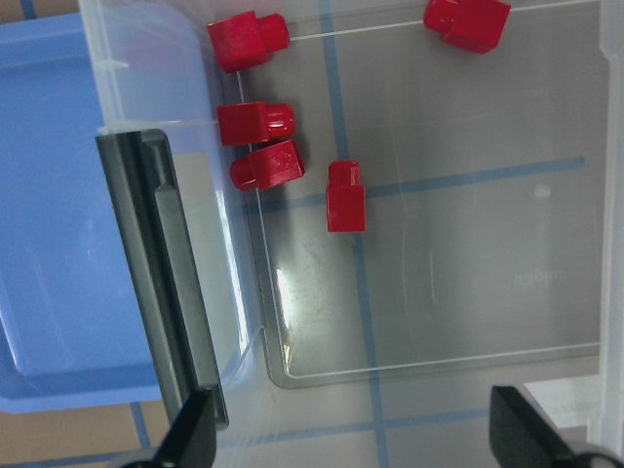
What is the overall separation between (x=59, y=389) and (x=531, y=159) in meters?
0.474

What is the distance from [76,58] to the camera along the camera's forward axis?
37.2 centimetres

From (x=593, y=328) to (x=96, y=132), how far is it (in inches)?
18.83

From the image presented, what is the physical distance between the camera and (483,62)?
0.369 metres

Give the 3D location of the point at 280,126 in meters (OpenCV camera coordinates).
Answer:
(-0.027, -0.086, 0.353)

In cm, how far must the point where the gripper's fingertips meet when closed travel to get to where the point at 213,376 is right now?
12.2

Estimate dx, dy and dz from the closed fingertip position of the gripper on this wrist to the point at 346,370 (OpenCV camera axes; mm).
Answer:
(18, 71, 272)

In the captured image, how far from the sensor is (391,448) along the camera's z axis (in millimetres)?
450

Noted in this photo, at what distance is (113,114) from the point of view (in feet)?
0.719

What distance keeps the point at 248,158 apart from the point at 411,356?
23.8 centimetres

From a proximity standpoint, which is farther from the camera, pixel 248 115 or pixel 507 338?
pixel 507 338

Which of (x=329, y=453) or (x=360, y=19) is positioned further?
(x=329, y=453)

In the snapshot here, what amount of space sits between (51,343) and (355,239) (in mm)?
306

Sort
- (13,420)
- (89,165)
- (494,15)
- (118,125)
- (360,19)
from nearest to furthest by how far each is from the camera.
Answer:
(118,125)
(494,15)
(360,19)
(89,165)
(13,420)

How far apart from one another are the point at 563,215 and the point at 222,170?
0.294 metres

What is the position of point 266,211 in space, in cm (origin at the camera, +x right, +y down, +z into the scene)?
(-4.2, -2.2, 39.9)

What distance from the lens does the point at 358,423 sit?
445 mm

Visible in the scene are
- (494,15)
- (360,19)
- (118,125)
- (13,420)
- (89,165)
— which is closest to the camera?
(118,125)

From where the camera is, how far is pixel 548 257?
1.328 feet

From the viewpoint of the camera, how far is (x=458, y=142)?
15.12 inches

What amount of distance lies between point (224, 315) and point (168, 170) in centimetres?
13.5

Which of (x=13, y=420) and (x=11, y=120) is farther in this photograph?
(x=13, y=420)

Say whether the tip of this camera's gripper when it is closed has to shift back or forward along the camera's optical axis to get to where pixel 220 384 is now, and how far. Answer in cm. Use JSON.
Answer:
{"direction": "forward", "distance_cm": 10.0}

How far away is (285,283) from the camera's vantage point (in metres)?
0.413

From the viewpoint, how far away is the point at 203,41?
0.342 metres

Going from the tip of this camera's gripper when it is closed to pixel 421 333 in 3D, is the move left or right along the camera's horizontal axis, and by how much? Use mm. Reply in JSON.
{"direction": "right", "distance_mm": 88}

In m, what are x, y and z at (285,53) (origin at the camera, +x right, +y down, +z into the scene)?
(-0.024, -0.149, 0.369)
